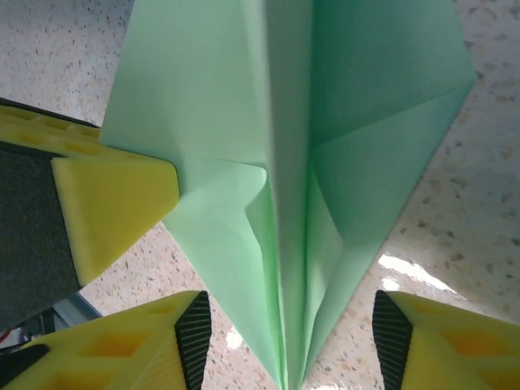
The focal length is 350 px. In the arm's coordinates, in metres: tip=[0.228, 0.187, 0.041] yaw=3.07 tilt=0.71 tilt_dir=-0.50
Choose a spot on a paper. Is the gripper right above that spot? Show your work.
Paper: at (300, 85)
Spot straight below the gripper: (349, 266)
Gap right in the picture ≈ -0.006 m
Gap up in the picture ≈ 0.058 m
Picture right, in the arm's axes = (cos(yaw), sin(yaw)) = (cos(3.07), sin(3.07)) = (-0.997, 0.072)
Picture up, in the arm's axes = (-sin(yaw), cos(yaw)) = (-0.072, -0.997)
Move = gap right · picture right + gap up · picture up = -0.006 · (-0.997, 0.072) + 0.058 · (-0.072, -0.997) = (0.002, -0.058) m
Target = tip + move = (0.228, 0.187) + (0.002, -0.058) = (0.230, 0.129) m
Length of the move = √(0.002² + (-0.058)²) = 0.058 m
Lined up (within 0.02 m)? 0.058 ≥ 0.02, so no
